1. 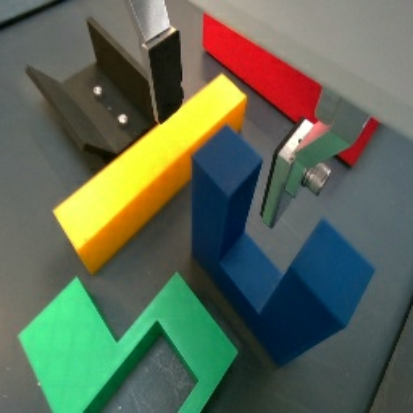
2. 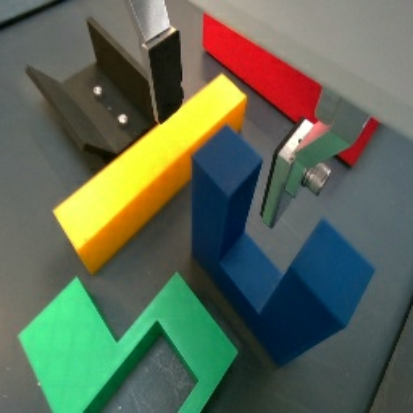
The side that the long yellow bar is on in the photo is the left.
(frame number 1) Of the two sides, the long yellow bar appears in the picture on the left.
